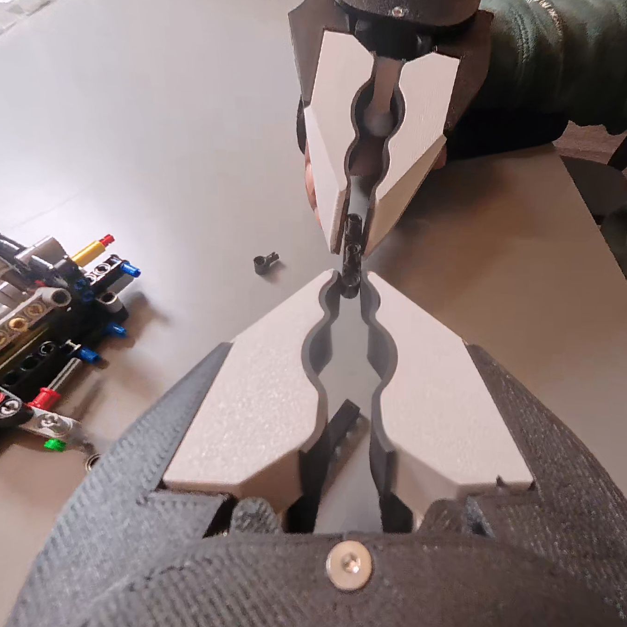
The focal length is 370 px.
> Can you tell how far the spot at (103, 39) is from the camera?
Roughly 14.3in.
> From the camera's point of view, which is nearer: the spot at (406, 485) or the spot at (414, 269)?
the spot at (406, 485)
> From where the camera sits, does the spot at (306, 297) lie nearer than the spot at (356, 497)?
yep
